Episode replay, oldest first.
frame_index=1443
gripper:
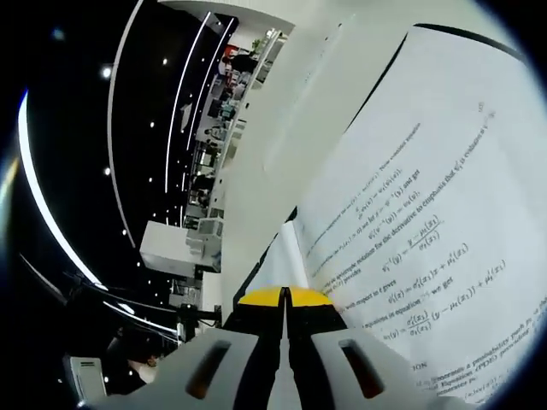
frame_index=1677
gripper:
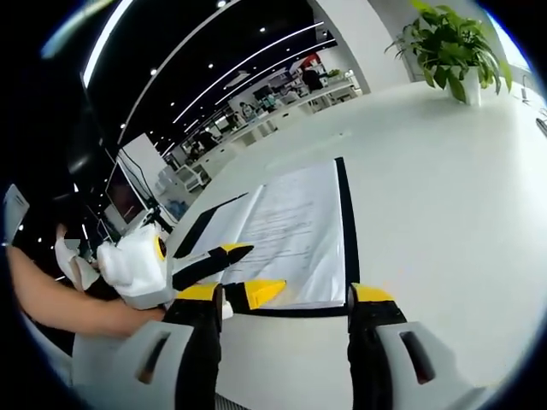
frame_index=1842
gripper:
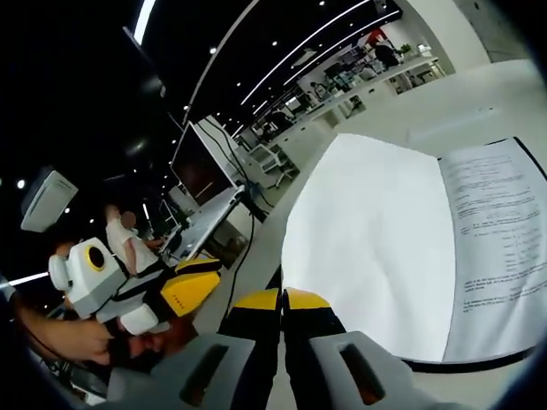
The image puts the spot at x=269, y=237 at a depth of forty-eight centimetres.
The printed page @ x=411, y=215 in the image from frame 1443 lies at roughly six centimetres from the camera.
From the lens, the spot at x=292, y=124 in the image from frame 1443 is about twenty-two centimetres away.
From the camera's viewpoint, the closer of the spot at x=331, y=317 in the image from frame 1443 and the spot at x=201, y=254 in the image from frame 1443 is the spot at x=331, y=317 in the image from frame 1443.
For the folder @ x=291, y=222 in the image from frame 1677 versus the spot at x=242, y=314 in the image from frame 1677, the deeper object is the folder @ x=291, y=222 in the image from frame 1677.
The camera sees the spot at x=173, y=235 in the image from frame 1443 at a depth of three hundred eighty-eight centimetres.
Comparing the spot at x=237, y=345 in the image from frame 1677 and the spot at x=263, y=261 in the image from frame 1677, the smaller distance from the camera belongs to the spot at x=237, y=345 in the image from frame 1677.
